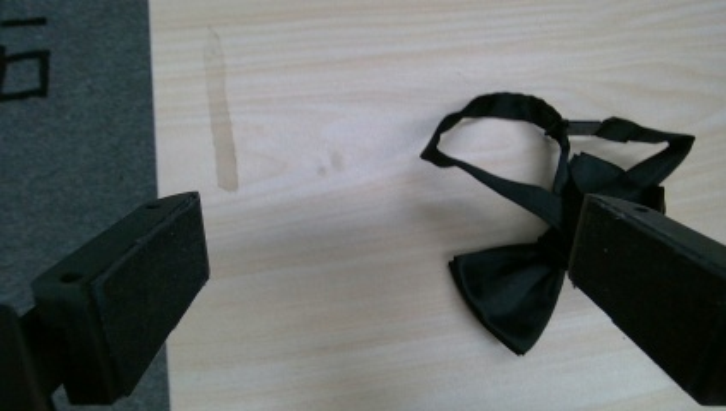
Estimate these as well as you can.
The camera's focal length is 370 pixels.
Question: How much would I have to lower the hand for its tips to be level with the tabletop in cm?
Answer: 6.1

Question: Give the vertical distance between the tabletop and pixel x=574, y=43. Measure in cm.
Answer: 0.0

